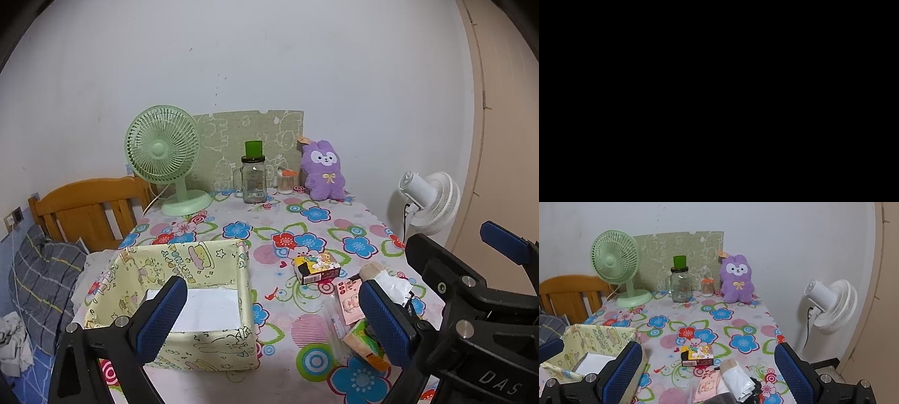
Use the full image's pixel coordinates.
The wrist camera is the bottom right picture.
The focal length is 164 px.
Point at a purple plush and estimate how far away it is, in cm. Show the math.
Location: (737, 280)
Edge pixels: (721, 281), (751, 278)
Apparent span = sqrt((751 - 721)^2 + (281 - 278)^2) = 30 px
Physical span: about 12.3 cm
Distance = focal length * physical span / apparent span = 164 * 12.3 / 30 = 67.2 cm
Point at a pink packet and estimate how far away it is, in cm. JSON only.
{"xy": [706, 385], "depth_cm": 25.9}
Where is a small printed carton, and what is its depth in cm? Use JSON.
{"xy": [698, 355], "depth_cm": 34.6}
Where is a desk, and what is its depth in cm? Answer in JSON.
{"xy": [735, 324], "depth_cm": 50.2}
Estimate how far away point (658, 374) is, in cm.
31.7
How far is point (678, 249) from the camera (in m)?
0.72
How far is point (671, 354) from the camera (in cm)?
38.1
